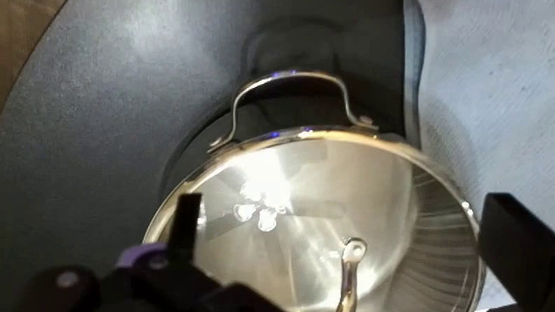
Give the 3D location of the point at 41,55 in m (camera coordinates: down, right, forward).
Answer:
(-0.082, -0.192, 0.408)

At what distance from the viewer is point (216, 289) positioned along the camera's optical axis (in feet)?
0.324

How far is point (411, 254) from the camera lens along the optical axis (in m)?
0.475

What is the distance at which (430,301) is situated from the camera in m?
0.443

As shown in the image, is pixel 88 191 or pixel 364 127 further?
pixel 88 191

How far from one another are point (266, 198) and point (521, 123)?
224mm

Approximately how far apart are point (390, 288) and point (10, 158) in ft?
1.203

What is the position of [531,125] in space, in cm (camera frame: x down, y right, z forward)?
(-2.5, 21.4, 44.6)

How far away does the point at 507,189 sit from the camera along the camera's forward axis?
47.7 cm

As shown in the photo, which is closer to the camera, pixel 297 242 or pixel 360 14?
pixel 360 14

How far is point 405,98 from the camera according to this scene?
424mm

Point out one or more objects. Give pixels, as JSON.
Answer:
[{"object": "lid handle", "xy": [348, 283]}]

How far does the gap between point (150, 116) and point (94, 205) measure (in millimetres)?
105

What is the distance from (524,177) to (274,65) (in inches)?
9.83

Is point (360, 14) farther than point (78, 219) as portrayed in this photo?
No

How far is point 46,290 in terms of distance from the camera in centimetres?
10.0

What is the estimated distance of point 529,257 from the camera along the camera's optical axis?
0.444 ft

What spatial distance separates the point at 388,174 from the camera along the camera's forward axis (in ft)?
1.461
